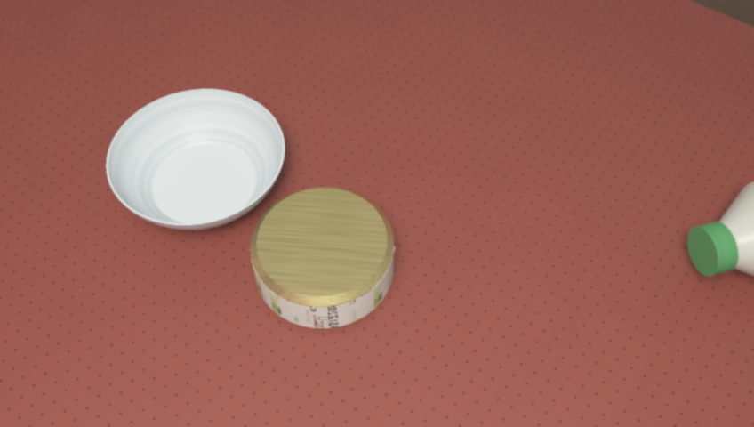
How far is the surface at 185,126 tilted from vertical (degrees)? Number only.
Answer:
40
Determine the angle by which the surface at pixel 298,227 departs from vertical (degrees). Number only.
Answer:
90
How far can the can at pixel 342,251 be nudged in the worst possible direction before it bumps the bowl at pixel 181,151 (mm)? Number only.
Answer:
8
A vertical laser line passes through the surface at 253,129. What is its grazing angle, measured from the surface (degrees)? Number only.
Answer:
36
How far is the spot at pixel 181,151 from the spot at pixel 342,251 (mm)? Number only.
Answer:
154
